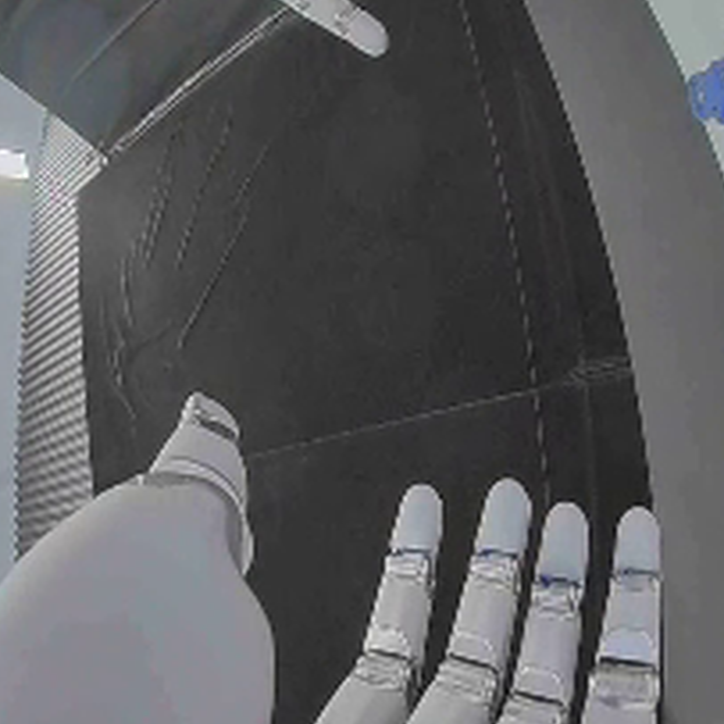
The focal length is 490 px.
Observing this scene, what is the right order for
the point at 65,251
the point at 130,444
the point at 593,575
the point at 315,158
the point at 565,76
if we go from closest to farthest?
the point at 565,76 < the point at 593,575 < the point at 315,158 < the point at 130,444 < the point at 65,251

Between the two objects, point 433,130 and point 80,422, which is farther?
point 80,422

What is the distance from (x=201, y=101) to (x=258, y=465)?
788 mm

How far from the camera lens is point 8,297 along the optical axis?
1690mm

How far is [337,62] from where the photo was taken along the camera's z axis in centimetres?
99.7

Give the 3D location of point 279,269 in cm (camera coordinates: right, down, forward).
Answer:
(-16.8, -15.8, 101.2)

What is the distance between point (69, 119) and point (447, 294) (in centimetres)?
123.3

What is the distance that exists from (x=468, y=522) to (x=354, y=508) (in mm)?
218

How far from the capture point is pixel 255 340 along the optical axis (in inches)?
40.22

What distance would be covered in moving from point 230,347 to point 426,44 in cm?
64.7

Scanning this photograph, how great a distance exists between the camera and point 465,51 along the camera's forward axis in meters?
0.856

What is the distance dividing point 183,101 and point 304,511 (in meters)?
0.947

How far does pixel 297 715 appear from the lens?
84.9 cm

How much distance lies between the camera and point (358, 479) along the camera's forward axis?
2.844 ft

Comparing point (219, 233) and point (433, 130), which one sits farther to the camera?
point (219, 233)

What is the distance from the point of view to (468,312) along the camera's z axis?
2.651 feet

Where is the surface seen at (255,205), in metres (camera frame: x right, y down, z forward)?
(-0.230, -0.286, 1.062)

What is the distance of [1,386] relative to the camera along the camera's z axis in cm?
162.8

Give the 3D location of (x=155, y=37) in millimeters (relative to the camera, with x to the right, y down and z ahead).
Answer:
(-517, -731, 1165)

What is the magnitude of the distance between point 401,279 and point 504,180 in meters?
0.226

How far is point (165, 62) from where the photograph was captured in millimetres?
1241

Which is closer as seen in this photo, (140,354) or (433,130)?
(433,130)

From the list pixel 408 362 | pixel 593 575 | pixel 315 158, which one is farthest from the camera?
pixel 315 158
